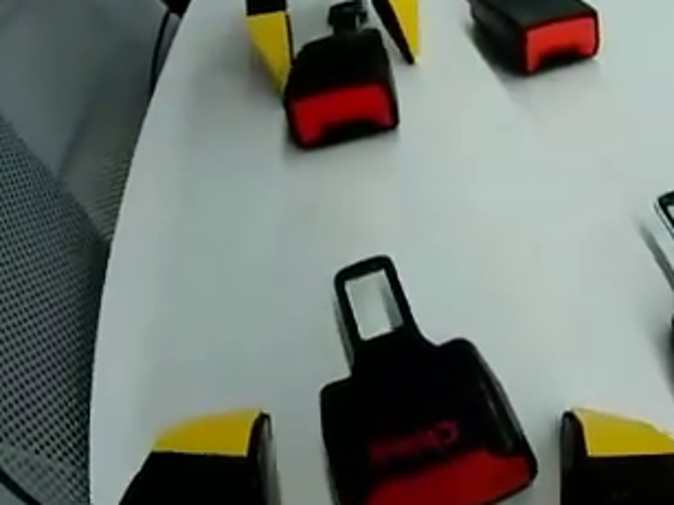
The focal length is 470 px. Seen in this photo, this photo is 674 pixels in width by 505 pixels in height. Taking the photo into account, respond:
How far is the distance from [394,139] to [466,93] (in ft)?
0.160

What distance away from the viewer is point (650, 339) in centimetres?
12.7

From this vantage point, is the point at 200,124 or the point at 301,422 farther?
the point at 200,124

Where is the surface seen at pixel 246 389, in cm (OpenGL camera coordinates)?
(-3.3, -5.0, -16.1)

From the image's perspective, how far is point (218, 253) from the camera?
20.4cm

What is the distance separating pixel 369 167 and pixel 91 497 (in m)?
0.190

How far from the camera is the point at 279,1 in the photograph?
22.0cm

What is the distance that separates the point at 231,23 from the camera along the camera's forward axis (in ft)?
1.194

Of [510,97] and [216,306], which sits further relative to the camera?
[510,97]

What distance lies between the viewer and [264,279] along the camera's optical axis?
18.8 cm

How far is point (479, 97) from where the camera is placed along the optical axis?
219mm

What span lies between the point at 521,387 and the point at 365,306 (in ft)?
0.196

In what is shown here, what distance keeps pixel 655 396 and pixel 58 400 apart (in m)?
0.235

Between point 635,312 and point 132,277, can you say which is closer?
point 635,312

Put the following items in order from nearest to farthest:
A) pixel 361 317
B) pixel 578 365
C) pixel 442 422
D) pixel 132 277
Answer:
1. pixel 442 422
2. pixel 578 365
3. pixel 361 317
4. pixel 132 277

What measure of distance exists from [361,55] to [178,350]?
16.1 cm

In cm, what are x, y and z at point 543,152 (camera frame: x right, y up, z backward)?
(9.0, 4.4, -18.7)

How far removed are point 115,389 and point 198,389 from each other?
0.143ft

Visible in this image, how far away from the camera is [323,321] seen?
16.9 cm

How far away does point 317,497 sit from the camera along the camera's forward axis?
13.2 centimetres

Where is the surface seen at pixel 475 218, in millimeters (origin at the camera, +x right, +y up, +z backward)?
(54, 13, -177)

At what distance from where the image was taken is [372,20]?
0.295m

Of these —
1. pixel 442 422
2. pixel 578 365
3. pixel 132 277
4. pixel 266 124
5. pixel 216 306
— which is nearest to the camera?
pixel 442 422
